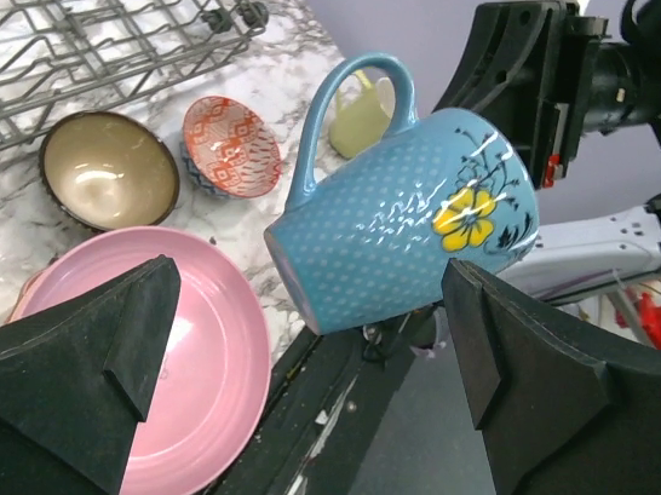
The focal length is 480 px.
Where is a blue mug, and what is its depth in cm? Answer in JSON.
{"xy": [363, 241], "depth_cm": 18.3}
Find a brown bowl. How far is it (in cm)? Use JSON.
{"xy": [110, 173], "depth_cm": 43.5}
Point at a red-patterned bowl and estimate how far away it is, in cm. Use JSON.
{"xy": [231, 156], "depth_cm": 54.4}
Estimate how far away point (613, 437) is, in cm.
6.3
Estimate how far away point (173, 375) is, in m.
0.374
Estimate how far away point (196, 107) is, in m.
0.485
